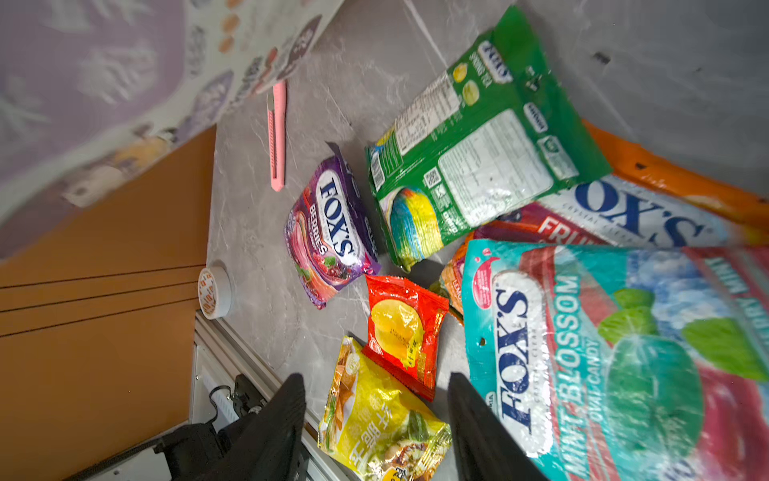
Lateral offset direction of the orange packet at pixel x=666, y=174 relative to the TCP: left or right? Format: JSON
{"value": "right"}
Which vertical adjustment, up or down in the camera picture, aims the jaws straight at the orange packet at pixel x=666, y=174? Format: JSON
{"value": "up"}
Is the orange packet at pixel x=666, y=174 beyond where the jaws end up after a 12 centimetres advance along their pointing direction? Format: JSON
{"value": false}
